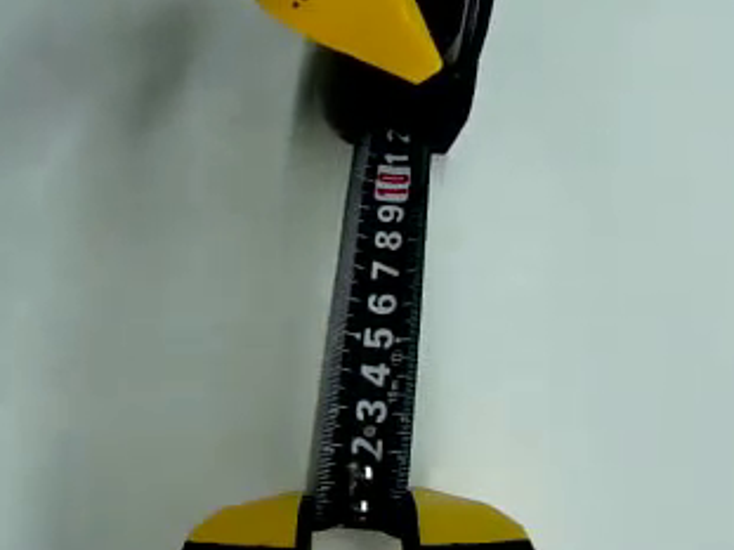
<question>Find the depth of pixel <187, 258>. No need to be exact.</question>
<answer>16 cm.</answer>
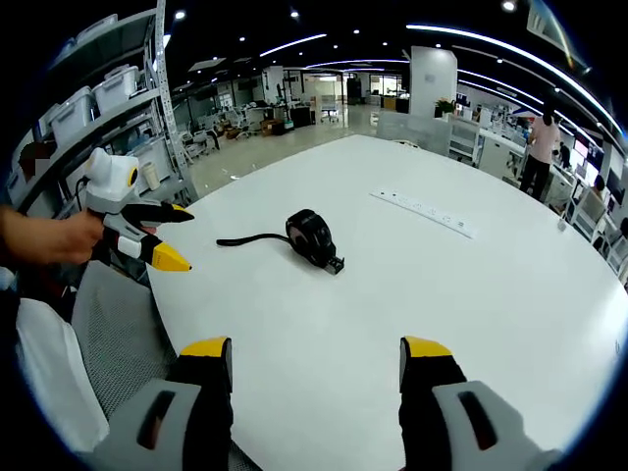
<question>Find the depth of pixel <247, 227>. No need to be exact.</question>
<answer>47 cm.</answer>
